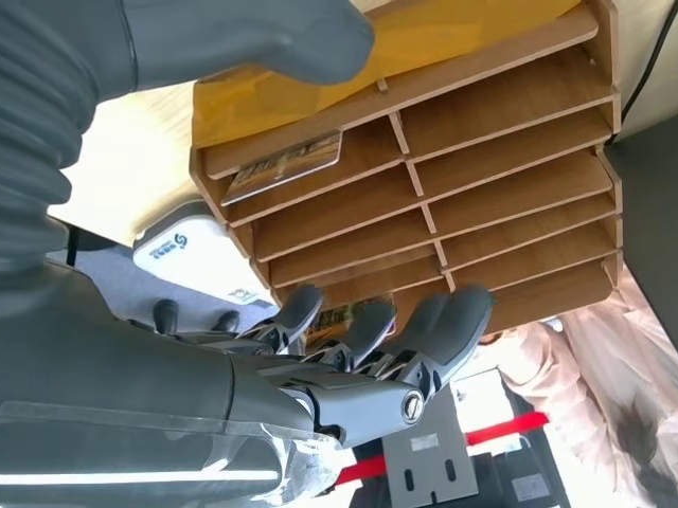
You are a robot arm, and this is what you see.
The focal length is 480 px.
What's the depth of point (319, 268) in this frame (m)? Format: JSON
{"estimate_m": 0.325}

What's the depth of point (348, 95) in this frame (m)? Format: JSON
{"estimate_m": 0.269}

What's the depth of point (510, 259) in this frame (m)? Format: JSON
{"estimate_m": 0.343}

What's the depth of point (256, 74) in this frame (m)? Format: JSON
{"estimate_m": 0.305}

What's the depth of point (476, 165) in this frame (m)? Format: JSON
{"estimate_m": 0.289}

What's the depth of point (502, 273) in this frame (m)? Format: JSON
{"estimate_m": 0.343}

